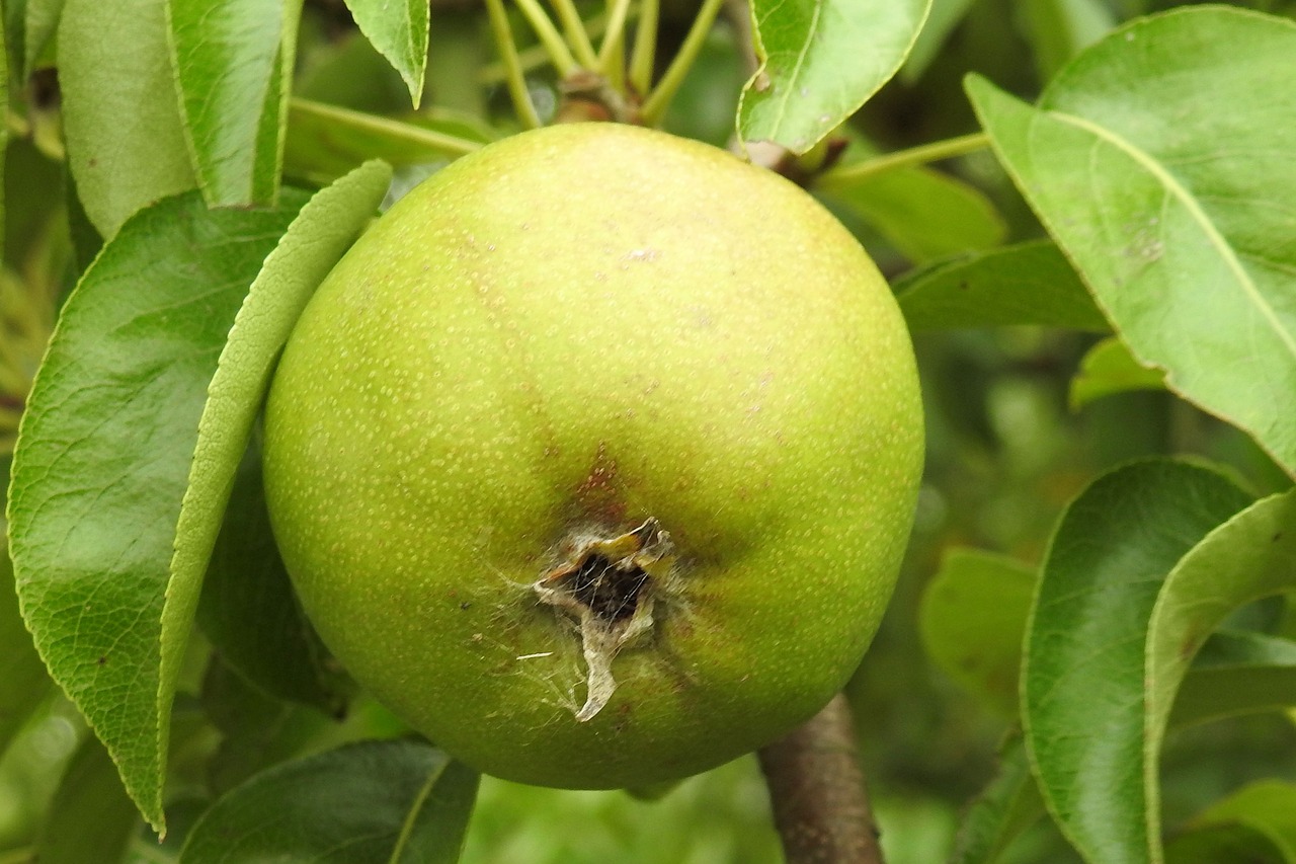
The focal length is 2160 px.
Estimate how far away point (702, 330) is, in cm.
20.2
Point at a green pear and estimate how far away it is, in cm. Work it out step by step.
Location: (596, 456)
Edge pixels: (457, 752), (736, 160)
Apparent size = √((736 − 457)² + (752 − 160)²) = 654 px
Actual size ≈ 6.3 cm
Distance from the camera = focal length × actual size ÷ apparent size = 2160 × 6.3 ÷ 654 = 20.8 cm
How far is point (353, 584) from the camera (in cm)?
20.8
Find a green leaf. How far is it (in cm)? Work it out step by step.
Location: (253, 383)
Edge pixels: (160, 698), (366, 165)
Apparent size = √((366 − 160)² + (698 − 165)²) = 571 px
Actual size ≈ 5.7 cm
Distance from the camera = focal length × actual size ÷ apparent size = 2160 × 5.7 ÷ 571 = 21.6 cm
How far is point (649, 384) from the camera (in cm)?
20.0
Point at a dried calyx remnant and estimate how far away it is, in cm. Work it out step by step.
Location: (610, 597)
Edge pixels: (575, 716), (648, 519)
Apparent size = √((648 − 575)² + (716 − 519)²) = 210 px
Actual size ≈ 2.0 cm
Distance from the camera = focal length × actual size ÷ apparent size = 2160 × 2.0 ÷ 210 = 20.6 cm
